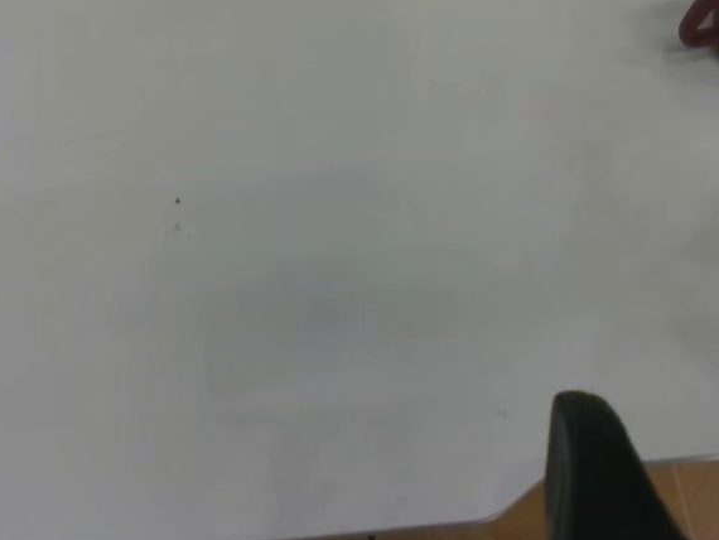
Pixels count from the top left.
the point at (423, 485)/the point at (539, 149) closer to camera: the point at (423, 485)
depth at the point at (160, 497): 466 mm
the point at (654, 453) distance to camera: 459 mm
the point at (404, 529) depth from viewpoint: 451 mm
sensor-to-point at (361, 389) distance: 487 mm
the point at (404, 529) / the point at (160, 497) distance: 145 mm
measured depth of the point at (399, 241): 531 mm
